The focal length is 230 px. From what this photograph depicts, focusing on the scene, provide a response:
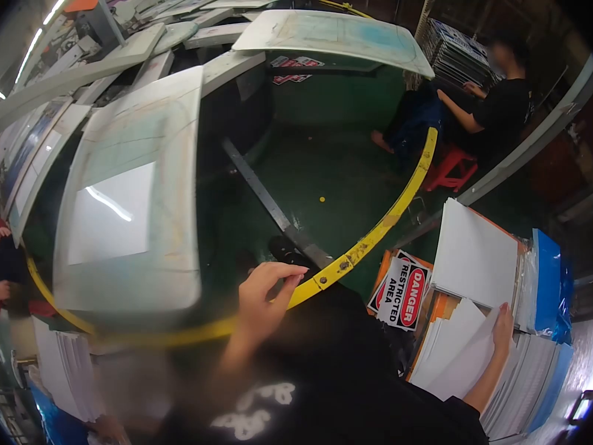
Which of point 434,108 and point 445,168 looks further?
point 445,168

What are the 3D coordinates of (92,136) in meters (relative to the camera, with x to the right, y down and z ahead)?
(-0.833, -0.364, 0.598)

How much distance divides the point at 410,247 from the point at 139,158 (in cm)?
133.3

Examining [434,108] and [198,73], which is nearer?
[198,73]

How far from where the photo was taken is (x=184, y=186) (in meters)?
0.480

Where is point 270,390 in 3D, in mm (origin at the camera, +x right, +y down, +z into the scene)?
(-30, 210, 228)

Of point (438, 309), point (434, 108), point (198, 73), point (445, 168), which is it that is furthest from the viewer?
point (445, 168)

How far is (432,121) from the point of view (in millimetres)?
774

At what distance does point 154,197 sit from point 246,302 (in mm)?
387

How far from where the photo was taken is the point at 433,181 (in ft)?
4.390

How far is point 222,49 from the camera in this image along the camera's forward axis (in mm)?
1421

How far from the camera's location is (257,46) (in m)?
0.699

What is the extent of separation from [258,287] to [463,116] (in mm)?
1132

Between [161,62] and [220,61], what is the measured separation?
0.330 m

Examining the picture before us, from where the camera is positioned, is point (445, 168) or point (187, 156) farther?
point (445, 168)

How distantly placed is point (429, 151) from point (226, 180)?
3.239ft

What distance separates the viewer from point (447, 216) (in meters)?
0.534

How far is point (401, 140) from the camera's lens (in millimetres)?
1005

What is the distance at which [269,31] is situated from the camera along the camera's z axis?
74.6 centimetres

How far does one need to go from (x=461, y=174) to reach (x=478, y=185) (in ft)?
3.713

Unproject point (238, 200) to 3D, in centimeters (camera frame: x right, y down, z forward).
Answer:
(-33.0, -12.3, 126.2)

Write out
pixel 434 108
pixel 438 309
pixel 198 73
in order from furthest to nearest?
pixel 434 108 → pixel 198 73 → pixel 438 309

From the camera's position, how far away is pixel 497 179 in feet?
1.270
